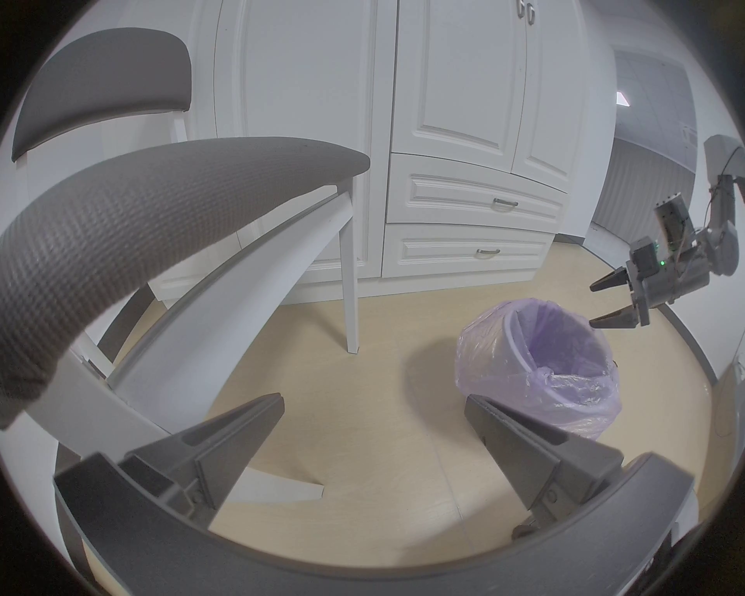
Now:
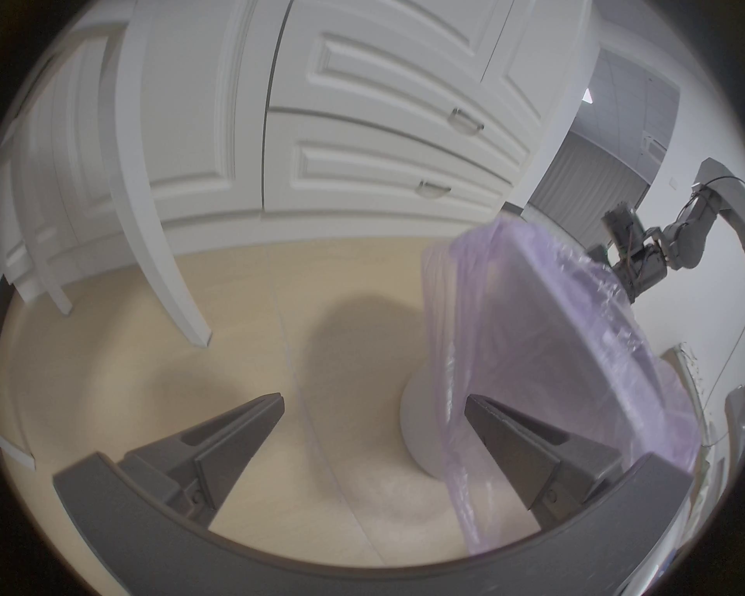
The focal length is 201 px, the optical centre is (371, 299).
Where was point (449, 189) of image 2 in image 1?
[499, 250]
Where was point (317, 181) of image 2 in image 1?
[412, 260]
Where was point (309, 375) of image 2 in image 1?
[414, 369]
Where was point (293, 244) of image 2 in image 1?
[396, 296]
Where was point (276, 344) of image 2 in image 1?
[395, 353]
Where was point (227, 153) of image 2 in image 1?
[364, 248]
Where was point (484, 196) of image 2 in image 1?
[528, 248]
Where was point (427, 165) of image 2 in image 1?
[480, 239]
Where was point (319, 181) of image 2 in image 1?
[413, 259]
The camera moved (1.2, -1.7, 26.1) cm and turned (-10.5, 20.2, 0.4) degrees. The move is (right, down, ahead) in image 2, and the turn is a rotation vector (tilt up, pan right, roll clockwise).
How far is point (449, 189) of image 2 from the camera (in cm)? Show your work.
In image 1: (499, 250)
Lens distortion: too large to triangulate
Estimated depth ~ 48.6 cm
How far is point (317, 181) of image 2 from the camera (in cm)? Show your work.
In image 1: (412, 260)
Lens distortion: too large to triangulate
Estimated depth ~ 34.1 cm
